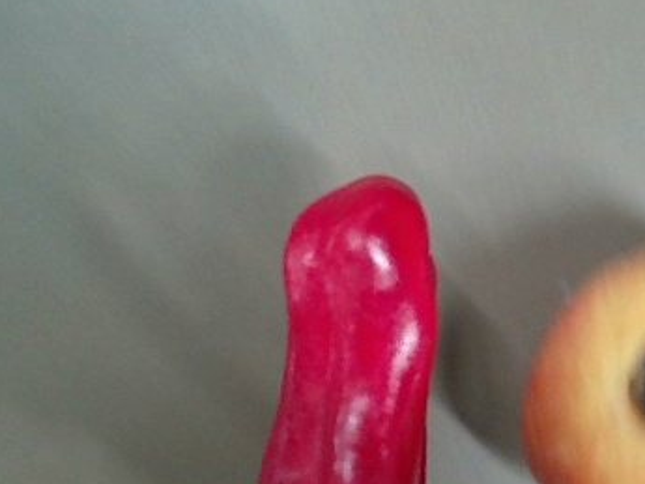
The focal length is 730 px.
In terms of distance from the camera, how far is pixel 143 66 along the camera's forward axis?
0.184 metres

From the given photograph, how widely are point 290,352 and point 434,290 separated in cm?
2.6

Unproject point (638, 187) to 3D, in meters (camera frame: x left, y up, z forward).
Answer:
(-0.079, 0.014, 0.178)

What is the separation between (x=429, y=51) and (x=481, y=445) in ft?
0.329

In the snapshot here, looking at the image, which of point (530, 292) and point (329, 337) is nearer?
point (329, 337)

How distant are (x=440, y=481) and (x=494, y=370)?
0.033 m

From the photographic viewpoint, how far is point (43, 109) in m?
0.185

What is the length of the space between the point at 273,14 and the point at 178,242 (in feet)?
0.196

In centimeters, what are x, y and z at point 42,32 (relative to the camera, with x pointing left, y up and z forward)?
(6.6, 4.9, 18.5)

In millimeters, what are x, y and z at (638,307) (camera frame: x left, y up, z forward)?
(-57, -12, 126)

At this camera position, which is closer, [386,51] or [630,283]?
[630,283]

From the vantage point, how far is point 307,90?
7.14 inches

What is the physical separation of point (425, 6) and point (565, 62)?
37mm

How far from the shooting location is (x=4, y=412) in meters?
0.188

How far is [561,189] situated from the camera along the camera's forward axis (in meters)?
0.179

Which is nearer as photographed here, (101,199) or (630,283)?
(630,283)

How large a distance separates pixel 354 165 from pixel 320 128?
0.040 feet

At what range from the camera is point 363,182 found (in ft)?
0.400

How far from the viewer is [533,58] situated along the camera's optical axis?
17.8 centimetres

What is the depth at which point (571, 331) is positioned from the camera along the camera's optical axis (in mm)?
136

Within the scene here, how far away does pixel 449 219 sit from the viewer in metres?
0.181
